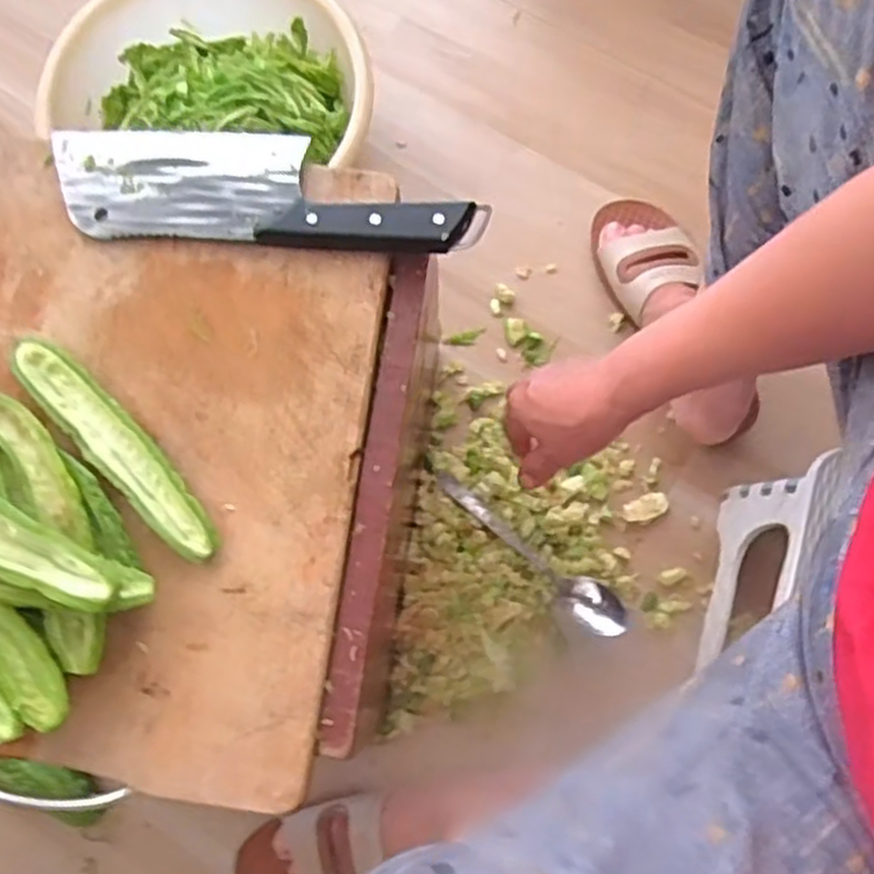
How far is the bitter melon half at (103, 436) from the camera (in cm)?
48.3
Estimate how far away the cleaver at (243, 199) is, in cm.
52.6
